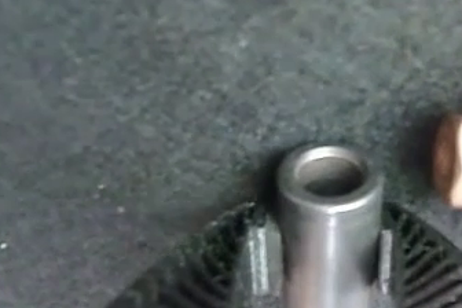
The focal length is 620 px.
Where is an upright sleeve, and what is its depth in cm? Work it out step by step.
Location: (326, 253)
Opposite edges: (280, 245), (390, 235)
Size in pixels = √((390 − 280)² + (245 − 235)²) = 110 px
True size ≈ 2.1 cm
Depth = focal length × true size / size in pixels = 620 × 2.1 / 110 = 11.8 cm
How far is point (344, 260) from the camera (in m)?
0.113
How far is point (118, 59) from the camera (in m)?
0.112
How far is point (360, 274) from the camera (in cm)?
11.7
